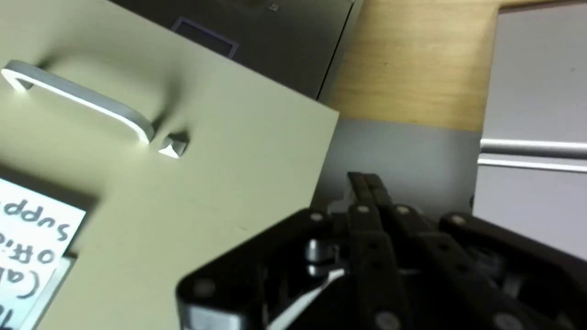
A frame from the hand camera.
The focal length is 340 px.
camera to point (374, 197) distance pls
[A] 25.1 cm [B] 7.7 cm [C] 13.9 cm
C
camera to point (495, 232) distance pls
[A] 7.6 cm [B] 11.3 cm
B
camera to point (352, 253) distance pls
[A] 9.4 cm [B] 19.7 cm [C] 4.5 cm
A
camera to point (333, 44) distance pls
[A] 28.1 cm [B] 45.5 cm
B
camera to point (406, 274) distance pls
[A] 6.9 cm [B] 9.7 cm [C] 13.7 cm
B
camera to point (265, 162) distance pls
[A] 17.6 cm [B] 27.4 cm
B
